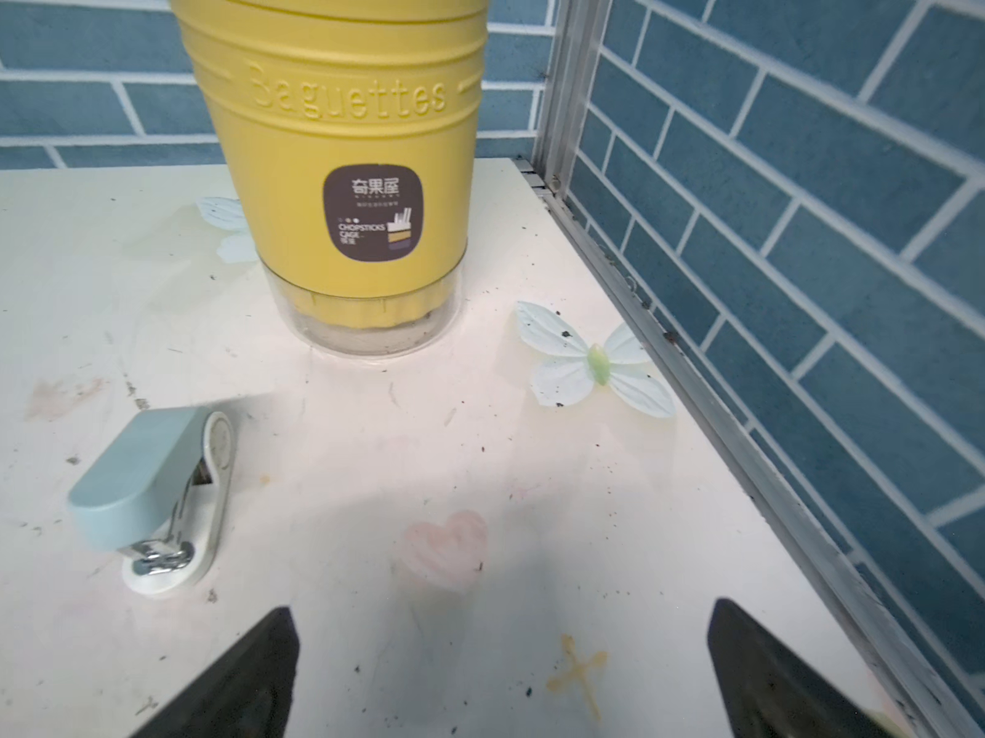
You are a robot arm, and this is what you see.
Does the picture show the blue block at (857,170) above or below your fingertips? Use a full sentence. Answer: The blue block at (857,170) appears above the fingertips in the picture.
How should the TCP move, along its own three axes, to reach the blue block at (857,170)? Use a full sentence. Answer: For the tool tip to get to the blue block at (857,170), move it 0.188m to the right, 0.084m up and 0.178m forward.
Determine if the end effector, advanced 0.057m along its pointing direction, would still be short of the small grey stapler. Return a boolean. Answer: false
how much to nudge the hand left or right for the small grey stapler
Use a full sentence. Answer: The lateral offset of the small grey stapler from the gripper fingertips is 0.110m to the left.
